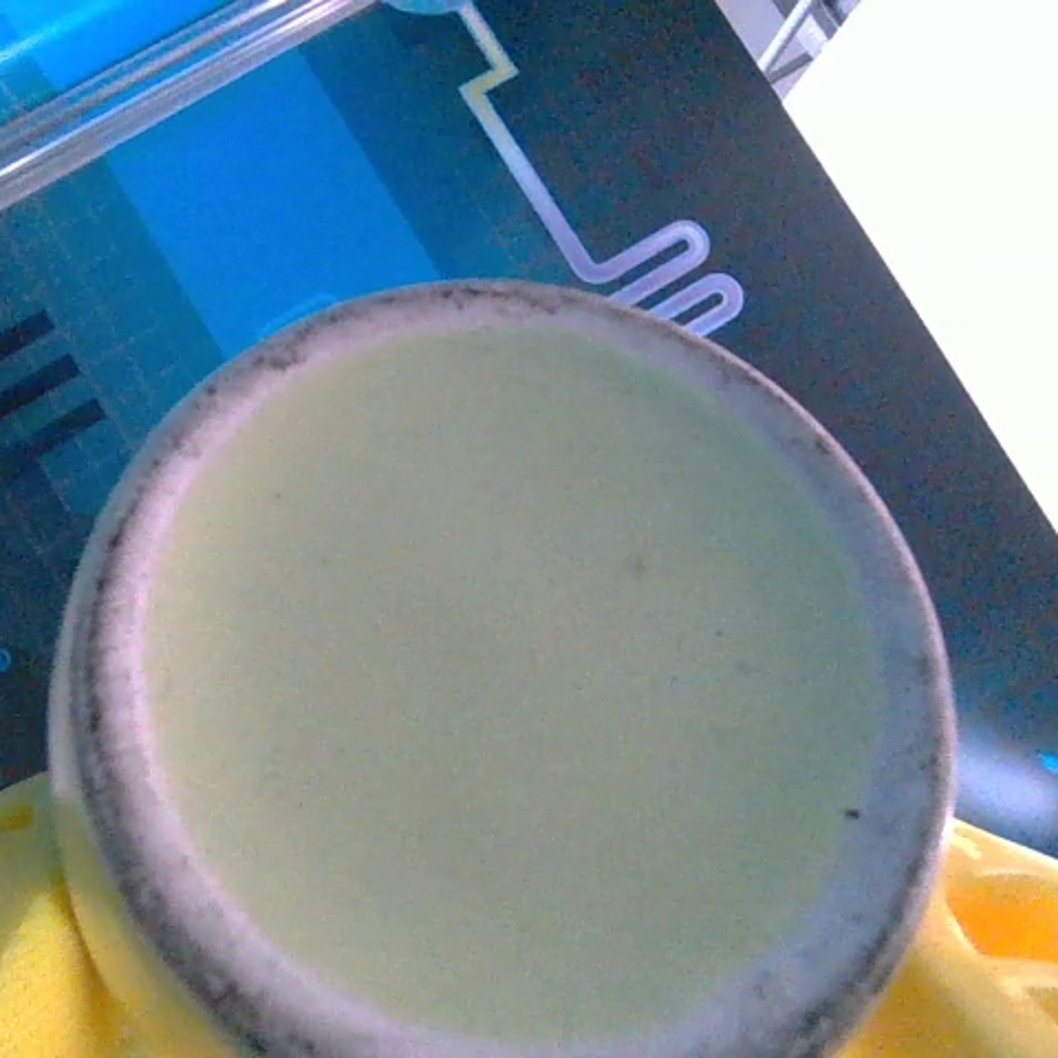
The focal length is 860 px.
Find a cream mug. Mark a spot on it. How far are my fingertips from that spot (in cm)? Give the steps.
Where the fingertips would meet: at (454, 843), depth ~ 9.3 cm
Cream mug: at (503, 699), depth ~ 6.6 cm
Forward = object depth - fingertip depth = 6.6 - 9.3 = -2.7 cm
Right of the fingertips ~ 0.3 cm
Down from the fingertips ~ -2.1 cm
Distance = sqrt(forward**2 + right**2 + down**2) = sqrt((-2.7)**2 + 0.3**2 + (-2.1)**2) = 3.4 cm
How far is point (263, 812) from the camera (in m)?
0.061
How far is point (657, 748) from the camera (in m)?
0.065
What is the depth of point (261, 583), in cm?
6.9
